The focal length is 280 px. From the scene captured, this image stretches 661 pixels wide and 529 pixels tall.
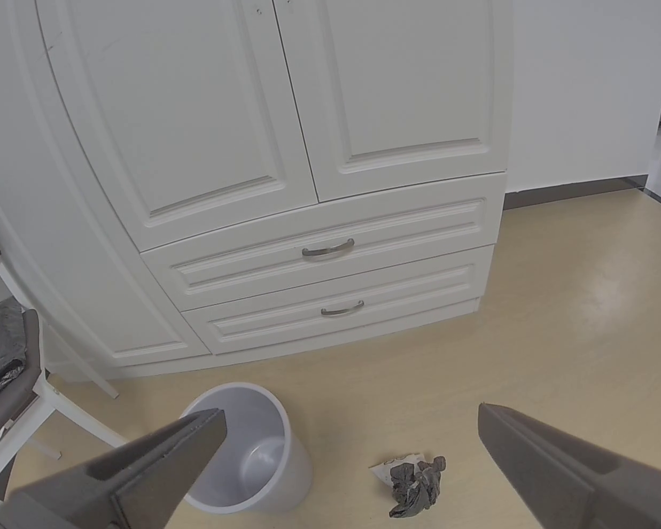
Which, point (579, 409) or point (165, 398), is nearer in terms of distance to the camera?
point (579, 409)

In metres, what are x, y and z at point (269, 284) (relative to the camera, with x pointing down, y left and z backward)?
(0.045, 0.136, -0.613)

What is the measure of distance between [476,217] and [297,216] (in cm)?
38.1

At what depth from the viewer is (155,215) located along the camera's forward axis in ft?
1.591

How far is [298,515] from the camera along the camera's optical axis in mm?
448

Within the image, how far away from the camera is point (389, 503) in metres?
0.440

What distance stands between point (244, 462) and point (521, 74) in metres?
1.569

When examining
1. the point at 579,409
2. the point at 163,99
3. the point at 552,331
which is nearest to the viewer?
the point at 163,99

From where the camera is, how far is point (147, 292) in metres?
0.590

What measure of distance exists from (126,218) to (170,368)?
21.10 inches

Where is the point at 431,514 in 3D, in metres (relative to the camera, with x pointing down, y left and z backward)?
(0.493, -0.194, -0.402)

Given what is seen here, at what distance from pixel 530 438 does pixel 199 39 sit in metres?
0.533

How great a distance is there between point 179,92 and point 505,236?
1.188 meters

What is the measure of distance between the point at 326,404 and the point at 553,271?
90.2 cm

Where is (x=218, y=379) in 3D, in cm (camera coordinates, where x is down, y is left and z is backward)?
(34.5, 34.2, -76.7)

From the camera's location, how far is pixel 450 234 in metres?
0.575

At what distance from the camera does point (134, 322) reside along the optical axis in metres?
0.645

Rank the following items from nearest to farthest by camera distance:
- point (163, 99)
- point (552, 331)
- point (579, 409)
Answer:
point (163, 99)
point (579, 409)
point (552, 331)

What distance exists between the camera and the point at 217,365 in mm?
790

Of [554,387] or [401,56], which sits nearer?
[401,56]

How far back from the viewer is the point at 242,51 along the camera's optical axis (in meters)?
0.345

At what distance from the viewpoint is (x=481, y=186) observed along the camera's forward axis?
0.510 meters

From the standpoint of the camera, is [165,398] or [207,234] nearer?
[207,234]
